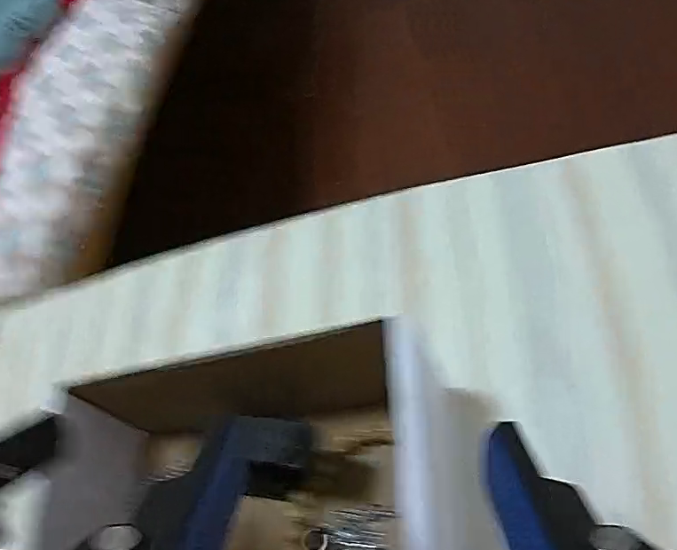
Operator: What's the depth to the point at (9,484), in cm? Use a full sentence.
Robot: The point at (9,484) is at a depth of 14.3cm.
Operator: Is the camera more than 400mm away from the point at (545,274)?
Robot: No
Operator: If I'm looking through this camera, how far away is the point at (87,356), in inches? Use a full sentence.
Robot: In camera coordinates, the point at (87,356) has a depth of 14.0in.
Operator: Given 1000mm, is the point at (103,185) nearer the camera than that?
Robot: Yes
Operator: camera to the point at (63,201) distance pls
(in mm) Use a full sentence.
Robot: Relative to the camera, the point at (63,201) sits at a depth of 522mm.
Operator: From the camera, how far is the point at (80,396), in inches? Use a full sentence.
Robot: Measured from the camera, the point at (80,396) is 9.8in away.
